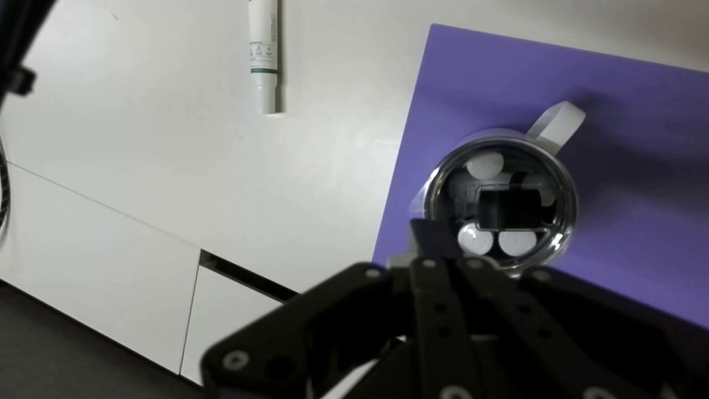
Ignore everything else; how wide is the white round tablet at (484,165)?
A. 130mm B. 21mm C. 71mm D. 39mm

B

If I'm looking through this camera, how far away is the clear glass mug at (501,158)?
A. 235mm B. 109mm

A

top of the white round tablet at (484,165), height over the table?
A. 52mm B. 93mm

B

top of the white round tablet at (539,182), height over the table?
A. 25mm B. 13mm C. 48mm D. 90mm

D

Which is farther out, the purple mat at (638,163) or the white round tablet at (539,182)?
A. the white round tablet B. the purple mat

B

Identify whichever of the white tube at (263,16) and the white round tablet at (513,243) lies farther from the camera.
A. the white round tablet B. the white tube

B

